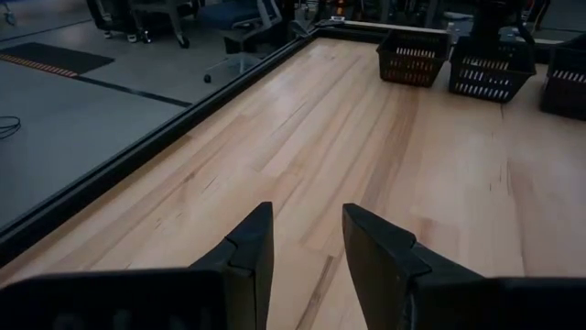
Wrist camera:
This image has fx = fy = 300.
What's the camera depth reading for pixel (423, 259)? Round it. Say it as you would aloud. seven centimetres
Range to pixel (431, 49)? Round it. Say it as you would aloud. fifty-eight centimetres
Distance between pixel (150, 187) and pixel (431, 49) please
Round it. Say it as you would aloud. fifty-six centimetres
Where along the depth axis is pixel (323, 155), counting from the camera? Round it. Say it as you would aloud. thirty-six centimetres
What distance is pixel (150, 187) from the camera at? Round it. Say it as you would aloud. thirty-two centimetres
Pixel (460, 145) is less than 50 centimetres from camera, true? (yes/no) yes
